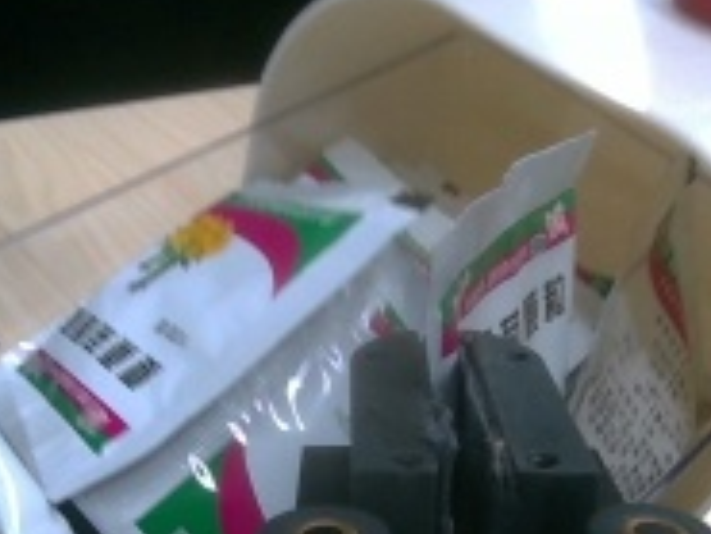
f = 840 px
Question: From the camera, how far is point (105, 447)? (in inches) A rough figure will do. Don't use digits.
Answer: five inches

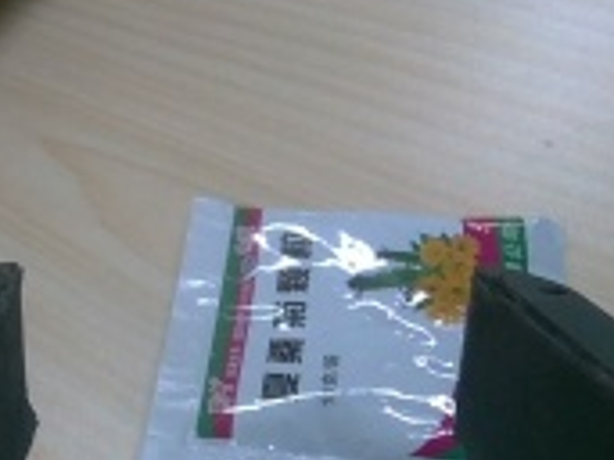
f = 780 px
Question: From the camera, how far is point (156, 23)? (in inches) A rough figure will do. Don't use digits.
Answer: nine inches

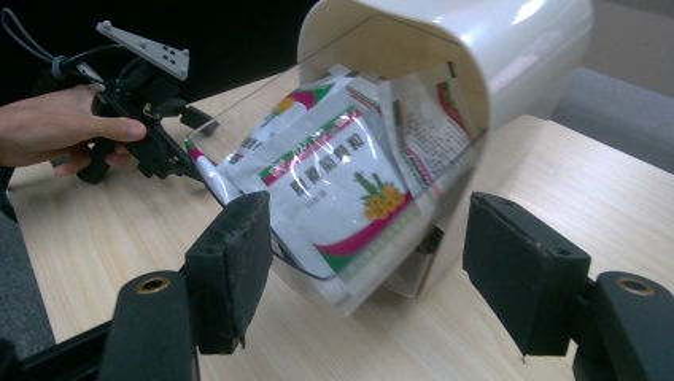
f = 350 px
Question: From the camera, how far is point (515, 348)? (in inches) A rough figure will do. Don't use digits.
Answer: ten inches

